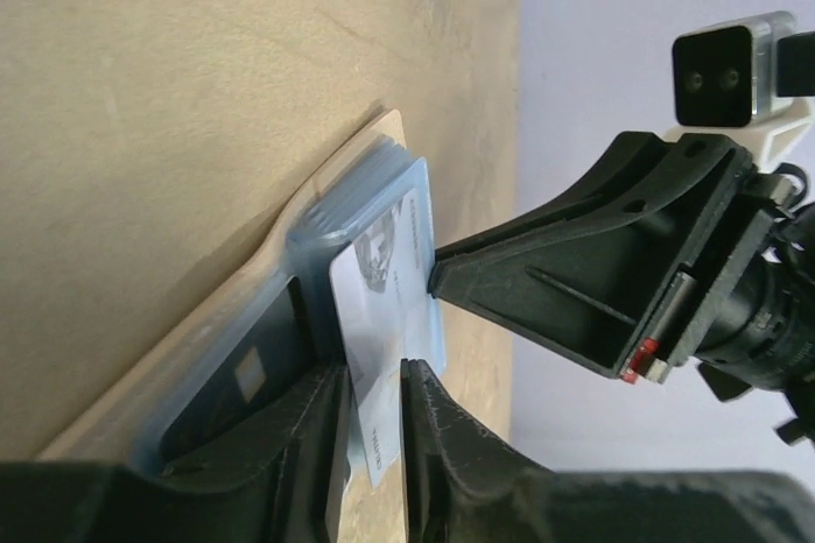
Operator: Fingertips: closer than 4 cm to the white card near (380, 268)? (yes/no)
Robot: Yes
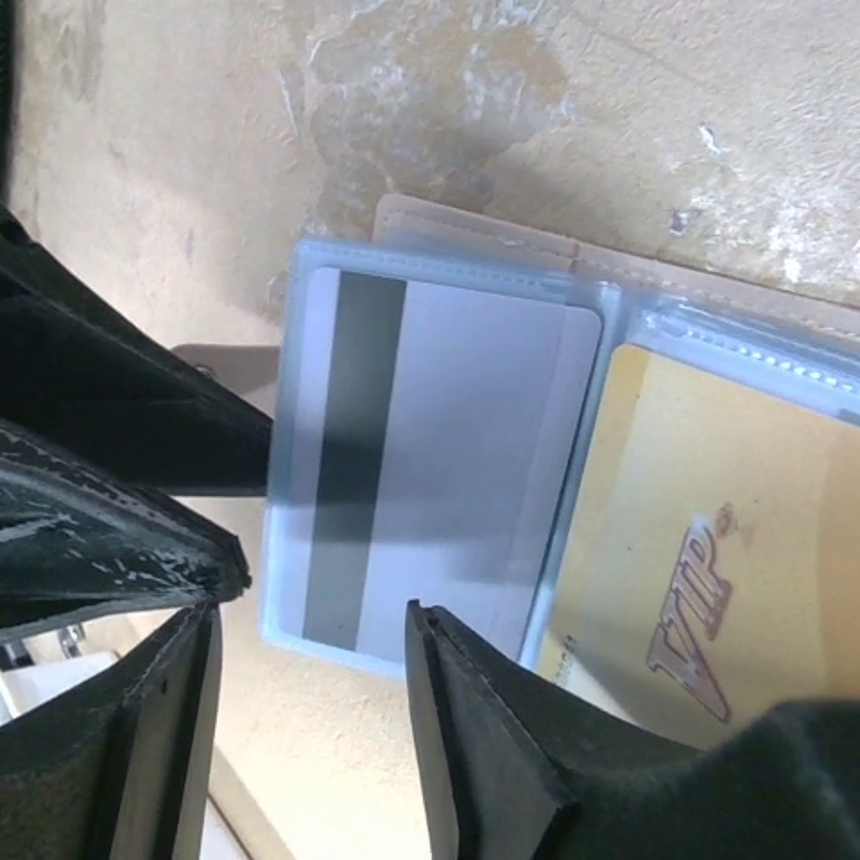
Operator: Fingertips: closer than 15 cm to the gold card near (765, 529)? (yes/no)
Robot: Yes
